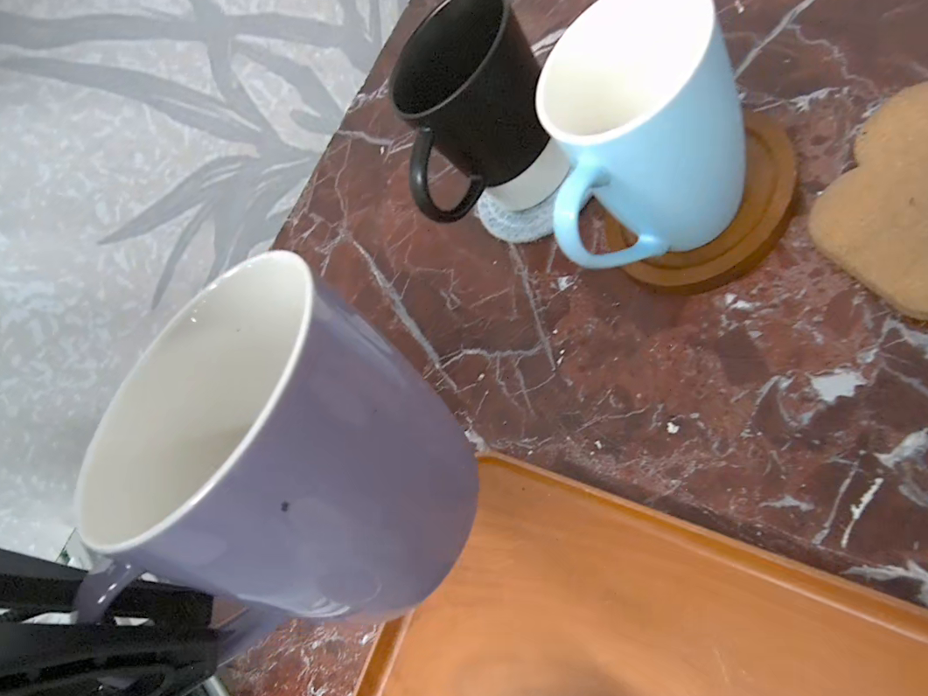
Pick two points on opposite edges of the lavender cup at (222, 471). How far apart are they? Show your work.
Physical size ≈ 10.6 cm
Edge pixels: (125, 378), (376, 619)
Apparent size = √((376 - 125)² + (619 - 378)²) = 348 px
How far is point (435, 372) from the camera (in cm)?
42.2
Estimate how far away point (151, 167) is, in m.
0.58
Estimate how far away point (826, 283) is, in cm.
29.4
